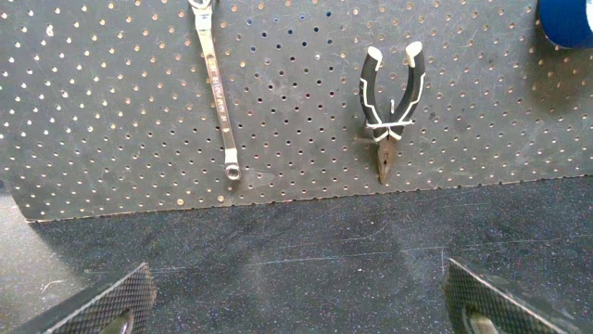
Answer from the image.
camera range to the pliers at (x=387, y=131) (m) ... 0.315
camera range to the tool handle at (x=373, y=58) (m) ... 0.282
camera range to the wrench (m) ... 0.363
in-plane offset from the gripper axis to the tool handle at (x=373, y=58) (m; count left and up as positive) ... [-0.064, 0.040]
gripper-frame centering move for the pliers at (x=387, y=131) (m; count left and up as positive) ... [-0.088, -0.032]
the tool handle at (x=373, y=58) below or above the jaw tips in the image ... above
